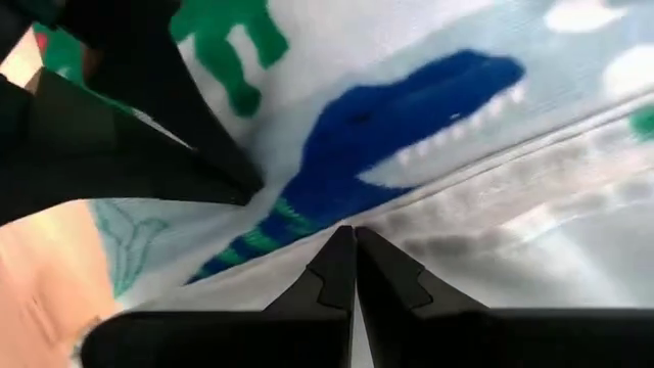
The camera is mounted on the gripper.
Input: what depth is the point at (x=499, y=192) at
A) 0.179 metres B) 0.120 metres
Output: B)
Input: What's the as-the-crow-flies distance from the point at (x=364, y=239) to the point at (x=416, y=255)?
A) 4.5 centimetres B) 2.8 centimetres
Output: A)
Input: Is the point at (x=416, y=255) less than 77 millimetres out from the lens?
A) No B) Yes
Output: A)
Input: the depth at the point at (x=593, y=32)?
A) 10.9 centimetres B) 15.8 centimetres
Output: A)
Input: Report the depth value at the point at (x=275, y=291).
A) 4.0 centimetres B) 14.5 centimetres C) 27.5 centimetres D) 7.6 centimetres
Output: B)
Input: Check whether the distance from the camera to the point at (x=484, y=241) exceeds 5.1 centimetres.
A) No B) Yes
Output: B)
